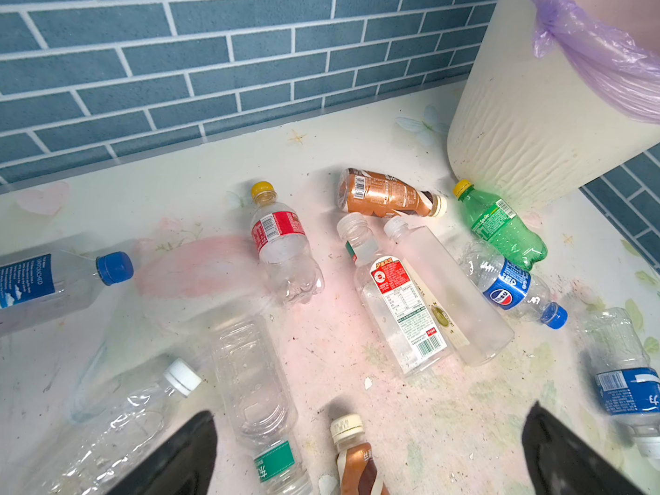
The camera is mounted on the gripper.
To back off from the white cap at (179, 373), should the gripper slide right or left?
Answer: right
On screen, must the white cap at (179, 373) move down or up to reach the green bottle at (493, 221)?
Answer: up
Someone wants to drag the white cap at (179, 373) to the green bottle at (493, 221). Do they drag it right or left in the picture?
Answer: right
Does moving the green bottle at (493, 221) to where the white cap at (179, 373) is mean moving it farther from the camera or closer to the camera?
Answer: closer
